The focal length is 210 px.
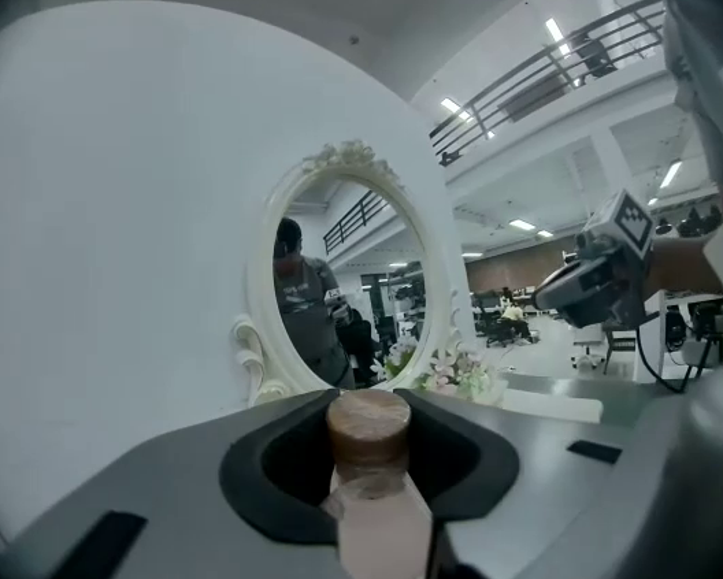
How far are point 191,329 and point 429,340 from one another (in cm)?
57.5

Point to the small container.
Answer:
(374, 520)

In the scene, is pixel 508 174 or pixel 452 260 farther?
pixel 508 174

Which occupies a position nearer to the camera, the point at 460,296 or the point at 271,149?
the point at 271,149

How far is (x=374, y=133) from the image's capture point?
1.940ft

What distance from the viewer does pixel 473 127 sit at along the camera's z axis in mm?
2300

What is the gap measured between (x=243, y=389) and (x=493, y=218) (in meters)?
5.023

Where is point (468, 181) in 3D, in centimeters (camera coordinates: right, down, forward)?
(147.5, -150.5, 245.6)

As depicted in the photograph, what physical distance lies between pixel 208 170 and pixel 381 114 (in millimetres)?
645

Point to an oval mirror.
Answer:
(338, 158)

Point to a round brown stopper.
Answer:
[367, 427]

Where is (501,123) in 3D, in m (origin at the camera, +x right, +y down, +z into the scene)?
(1.889, -2.274, 2.009)

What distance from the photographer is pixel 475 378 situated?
43.1 centimetres

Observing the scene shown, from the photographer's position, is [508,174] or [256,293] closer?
[256,293]

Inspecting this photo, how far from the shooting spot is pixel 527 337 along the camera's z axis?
3696mm

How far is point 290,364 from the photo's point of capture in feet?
1.230

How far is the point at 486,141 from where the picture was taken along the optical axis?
2.029 metres

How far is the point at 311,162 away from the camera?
431 millimetres

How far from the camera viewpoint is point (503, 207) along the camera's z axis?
3.443 metres

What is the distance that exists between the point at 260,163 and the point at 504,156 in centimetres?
280.2
